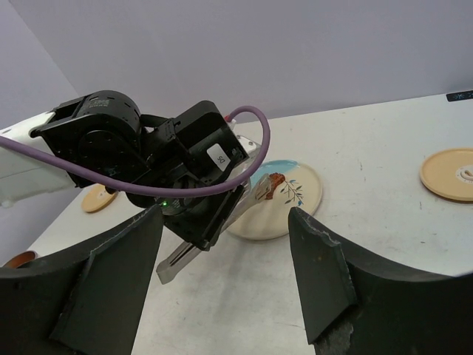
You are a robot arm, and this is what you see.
What is the Euclidean distance from the gripper fingertips to the cream-and-light-blue plate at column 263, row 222? [mm] 383 mm
What distance separates the food from the camera? [mm] 589 mm
If I wanted my jaws lined up with the food, how far would I slide sideways? [mm] Right 85 mm
